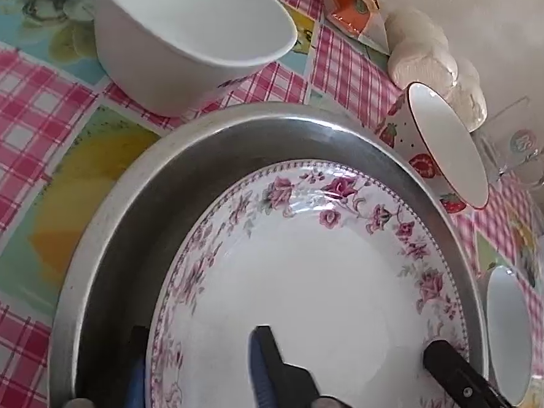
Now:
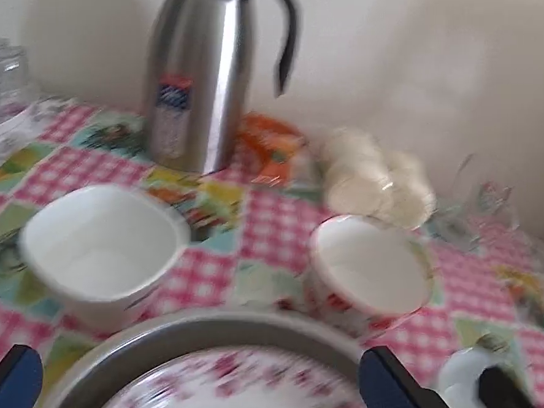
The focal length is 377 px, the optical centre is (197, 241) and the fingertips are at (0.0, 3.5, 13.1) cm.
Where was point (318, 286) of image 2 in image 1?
[403, 142]
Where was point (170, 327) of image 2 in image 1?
[293, 121]
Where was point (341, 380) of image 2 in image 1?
[435, 247]
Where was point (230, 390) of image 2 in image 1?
[331, 220]
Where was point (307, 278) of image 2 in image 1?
[386, 130]
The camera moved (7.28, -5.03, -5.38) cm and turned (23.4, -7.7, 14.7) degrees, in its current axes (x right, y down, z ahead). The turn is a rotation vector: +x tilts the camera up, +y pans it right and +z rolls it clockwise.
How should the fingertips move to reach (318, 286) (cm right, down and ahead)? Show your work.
In image 1: (403, 142)
Lens distortion: too large to triangulate
Depth by eye ≈ 28.0 cm
Right of the camera ≈ 9.3 cm
Down from the camera ≈ 3.5 cm
From the fingertips = (right, down, depth) − fingertips = (9.3, 3.5, 28.0) − (0.0, 3.5, 13.1) = (9.3, 0.0, 14.9) cm
Would closing now pinch that exact spot? no
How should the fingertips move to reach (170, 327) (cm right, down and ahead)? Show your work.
In image 1: (293, 121)
Lens distortion: small
Without the rotation = (293, 121) rotated by (-23.4, 7.7, -14.7) degrees = (328, 250)
Parallax in x = 328 − 170 = 158 px
Pixels from centre = 328 − 197 = 131 px
Depth = (focal length × move right − pixels from centre × move ahead) ÷ parallax = (377 × 7.28 − 131 × (-5.38)) ÷ 158 = (2744.56 − (-704.78)) ÷ 158 = 3449.34 ÷ 158 = 21.8 cm
Right of the camera = (x − centre x) × depth ÷ focal length = (170 − 197) × 21.8 ÷ 377 = -1.6 cm
Down from the camera = (y − centre y) × depth ÷ focal length = (327 − 241) × 21.8 ÷ 377 = 5.0 cm
From the fingertips = (right, down, depth) − fingertips = (-1.6, 5.0, 21.8) − (0.0, 3.5, 13.1) = (-1.6, 1.5, 8.7) cm
Would closing now pinch that exact spot? no
